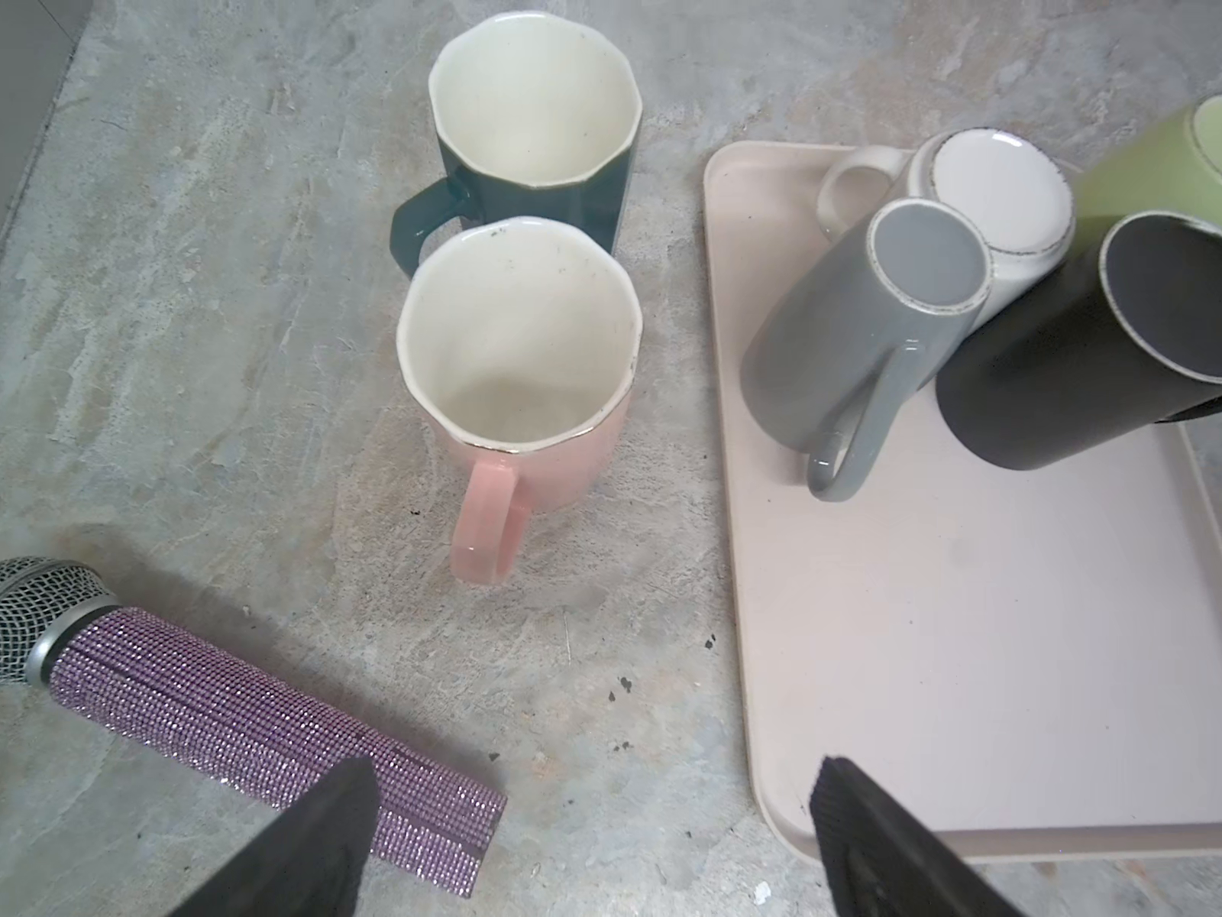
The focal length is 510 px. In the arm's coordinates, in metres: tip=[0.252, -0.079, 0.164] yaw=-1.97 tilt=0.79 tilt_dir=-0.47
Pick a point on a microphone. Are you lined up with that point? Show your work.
Microphone: at (32, 622)
Where the gripper would land if lowered straight down: (567, 716)
Error right in the picture ~ -0.212 m
Error up in the picture ~ 0.039 m
Picture right, in the arm's axes = (cos(yaw), sin(yaw)) = (cos(-1.97), sin(-1.97)) = (-0.389, -0.921)
Picture up, in the arm's axes = (-sin(yaw), cos(yaw)) = (0.921, -0.389)
Move = error right * picture right + error up * picture up = -0.212 * (-0.389, -0.921) + 0.039 * (0.921, -0.389) = (0.118, 0.180) m
Target = tip + move = (0.252, -0.079) + (0.118, 0.180) = (0.370, 0.101) m
Distance to move = sqrt(0.118**2 + 0.180**2) = 0.215 m
Lined up (within 0.02 m)? 0.215 >= 0.02, so no
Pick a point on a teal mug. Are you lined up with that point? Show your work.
Teal mug: at (531, 84)
Where the gripper would land if lowered straight down: (567, 716)
Error right in the picture ~ -0.019 m
Error up in the picture ~ 0.238 m
Picture right, in the arm's axes = (cos(yaw), sin(yaw)) = (cos(-1.97), sin(-1.97)) = (-0.389, -0.921)
Picture up, in the arm's axes = (-sin(yaw), cos(yaw)) = (0.921, -0.389)
Move = error right * picture right + error up * picture up = -0.019 * (-0.389, -0.921) + 0.238 * (0.921, -0.389) = (0.227, -0.075) m
Target = tip + move = (0.252, -0.079) + (0.227, -0.075) = (0.479, -0.154) m
Distance to move = sqrt(0.227**2 + (-0.075)**2) = 0.239 m
Lined up (within 0.02 m)? 0.239 >= 0.02, so no
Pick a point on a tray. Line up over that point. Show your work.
Tray: at (994, 635)
Where the gripper would land if lowered straight down: (567, 716)
Error right in the picture ~ 0.223 m
Error up in the picture ~ 0.033 m
Picture right, in the arm's axes = (cos(yaw), sin(yaw)) = (cos(-1.97), sin(-1.97)) = (-0.389, -0.921)
Picture up, in the arm's axes = (-sin(yaw), cos(yaw)) = (0.921, -0.389)
Move = error right * picture right + error up * picture up = 0.223 * (-0.389, -0.921) + 0.033 * (0.921, -0.389) = (-0.056, -0.218) m
Target = tip + move = (0.252, -0.079) + (-0.056, -0.218) = (0.196, -0.297) m
Distance to move = sqrt((-0.056)**2 + (-0.218)**2) = 0.225 m
Lined up to begin with (within 0.02 m)? 0.225 >= 0.02, so no
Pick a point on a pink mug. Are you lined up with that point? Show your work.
Pink mug: at (521, 313)
Where the gripper would land if lowered straight down: (567, 716)
Error right in the picture ~ -0.022 m
Error up in the picture ~ 0.153 m
Picture right, in the arm's axes = (cos(yaw), sin(yaw)) = (cos(-1.97), sin(-1.97)) = (-0.389, -0.921)
Picture up, in the arm's axes = (-sin(yaw), cos(yaw)) = (0.921, -0.389)
Move = error right * picture right + error up * picture up = -0.022 * (-0.389, -0.921) + 0.153 * (0.921, -0.389) = (0.149, -0.039) m
Target = tip + move = (0.252, -0.079) + (0.149, -0.039) = (0.401, -0.118) m
Distance to move = sqrt(0.149**2 + (-0.039)**2) = 0.154 m
Lined up (within 0.02 m)? 0.154 >= 0.02, so no
